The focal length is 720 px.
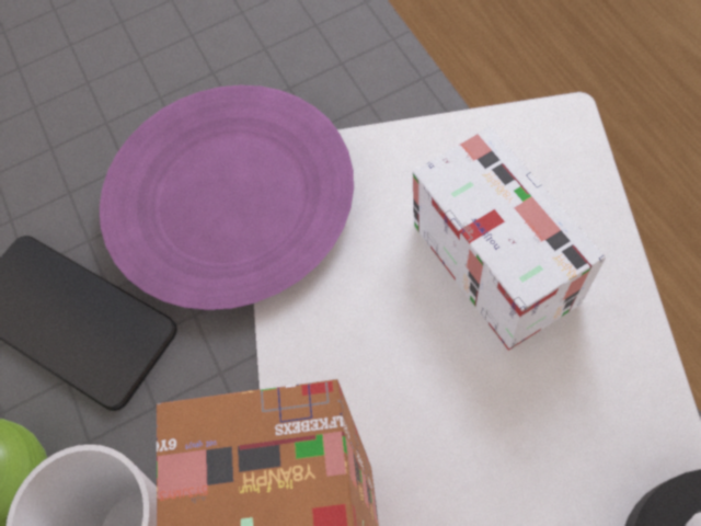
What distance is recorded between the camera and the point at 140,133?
0.59m

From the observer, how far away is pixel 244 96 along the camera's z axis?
59.8 centimetres

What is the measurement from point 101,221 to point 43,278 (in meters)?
0.06

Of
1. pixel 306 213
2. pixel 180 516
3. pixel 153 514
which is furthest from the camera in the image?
pixel 306 213

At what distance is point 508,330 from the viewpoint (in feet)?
1.56

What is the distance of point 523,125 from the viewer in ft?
1.90

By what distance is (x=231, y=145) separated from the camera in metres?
0.59

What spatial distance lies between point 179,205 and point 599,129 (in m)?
0.34

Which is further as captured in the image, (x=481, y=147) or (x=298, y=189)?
(x=298, y=189)

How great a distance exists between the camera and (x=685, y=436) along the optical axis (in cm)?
46.8

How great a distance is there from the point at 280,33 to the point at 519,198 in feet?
0.98

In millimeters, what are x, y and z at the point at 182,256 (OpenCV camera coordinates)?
(-128, -5, 551)

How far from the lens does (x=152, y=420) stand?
507 mm

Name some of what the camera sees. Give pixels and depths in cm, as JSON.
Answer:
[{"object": "box", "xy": [503, 237], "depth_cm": 45.3}, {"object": "plate", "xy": [227, 197], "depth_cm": 57.1}, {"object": "phone", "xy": [79, 323], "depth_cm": 53.4}]

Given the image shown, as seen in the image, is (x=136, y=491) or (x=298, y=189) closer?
(x=136, y=491)

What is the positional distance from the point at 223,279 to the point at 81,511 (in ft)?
0.59

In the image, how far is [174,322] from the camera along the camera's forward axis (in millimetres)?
532

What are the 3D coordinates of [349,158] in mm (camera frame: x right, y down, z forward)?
(0, -81, 561)
